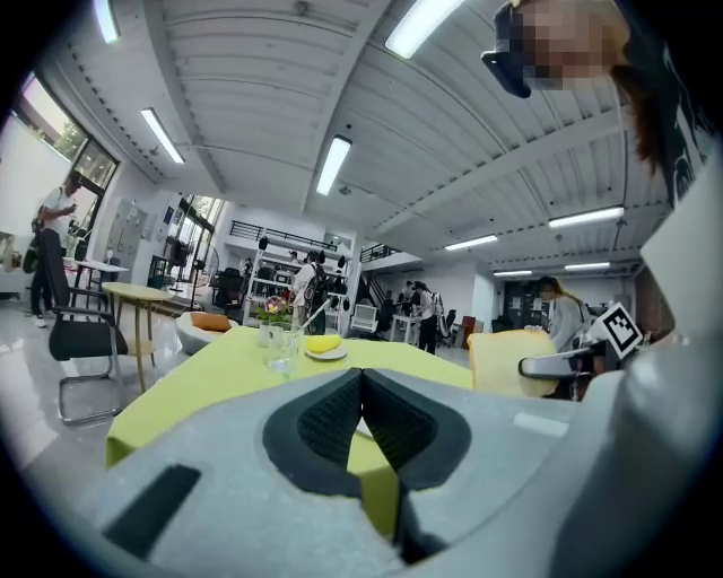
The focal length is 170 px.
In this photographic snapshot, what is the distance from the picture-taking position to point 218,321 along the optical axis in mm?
1926

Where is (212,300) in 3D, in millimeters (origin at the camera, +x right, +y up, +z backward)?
(-2848, -306, -2645)

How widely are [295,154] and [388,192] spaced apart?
163.3 cm

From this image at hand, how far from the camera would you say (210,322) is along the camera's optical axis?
5.882 ft

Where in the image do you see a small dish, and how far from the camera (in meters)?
(331, 355), 0.479 meters

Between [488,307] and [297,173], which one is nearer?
[297,173]

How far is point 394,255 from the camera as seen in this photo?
5.359 metres

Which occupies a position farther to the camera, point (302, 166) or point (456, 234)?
point (456, 234)

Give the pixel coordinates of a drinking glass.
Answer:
(280, 344)

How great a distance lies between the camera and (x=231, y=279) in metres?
2.915

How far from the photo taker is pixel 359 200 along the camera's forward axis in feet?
10.341

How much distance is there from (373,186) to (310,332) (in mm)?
2520

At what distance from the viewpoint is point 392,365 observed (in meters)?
0.504

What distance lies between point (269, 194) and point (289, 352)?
4034mm

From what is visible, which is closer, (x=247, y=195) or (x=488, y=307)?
(x=247, y=195)

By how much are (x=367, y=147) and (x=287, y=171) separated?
1459 mm

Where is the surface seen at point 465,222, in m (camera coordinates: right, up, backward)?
(2.181, 1.303, -3.137)

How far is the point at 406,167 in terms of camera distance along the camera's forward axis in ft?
6.925

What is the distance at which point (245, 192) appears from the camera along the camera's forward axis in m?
3.096
